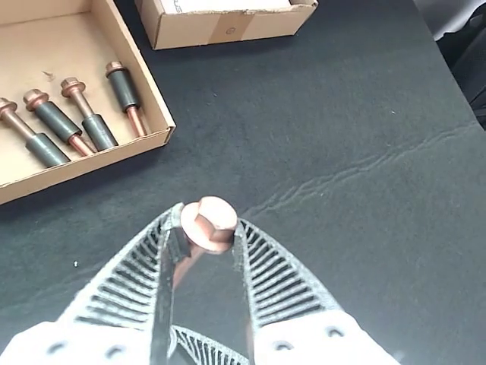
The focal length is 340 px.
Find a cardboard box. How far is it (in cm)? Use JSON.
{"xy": [55, 41], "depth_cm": 27.7}
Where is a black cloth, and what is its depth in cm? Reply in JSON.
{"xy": [338, 133], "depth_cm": 38.5}
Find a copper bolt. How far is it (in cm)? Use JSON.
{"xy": [27, 133], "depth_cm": 24.8}
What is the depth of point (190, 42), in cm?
33.3
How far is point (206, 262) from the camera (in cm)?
29.0
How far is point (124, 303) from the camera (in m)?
0.085
